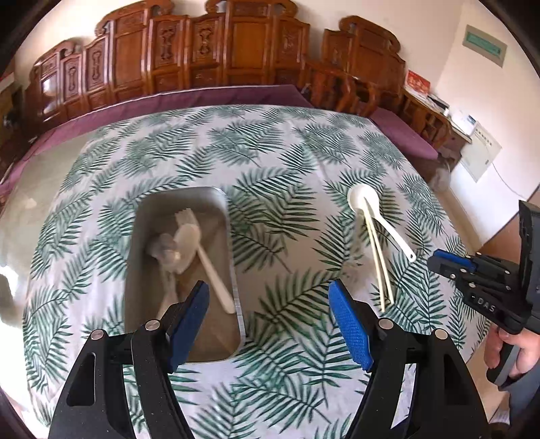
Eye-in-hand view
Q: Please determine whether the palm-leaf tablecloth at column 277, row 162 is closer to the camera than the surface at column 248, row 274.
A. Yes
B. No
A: B. No
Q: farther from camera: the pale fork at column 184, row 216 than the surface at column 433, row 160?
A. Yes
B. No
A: B. No
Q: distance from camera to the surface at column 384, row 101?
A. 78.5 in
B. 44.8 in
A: B. 44.8 in
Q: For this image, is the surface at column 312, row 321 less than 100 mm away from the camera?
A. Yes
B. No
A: B. No
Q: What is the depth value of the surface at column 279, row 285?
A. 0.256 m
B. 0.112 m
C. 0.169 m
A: A. 0.256 m
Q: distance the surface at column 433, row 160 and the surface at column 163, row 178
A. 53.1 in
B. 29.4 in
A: A. 53.1 in
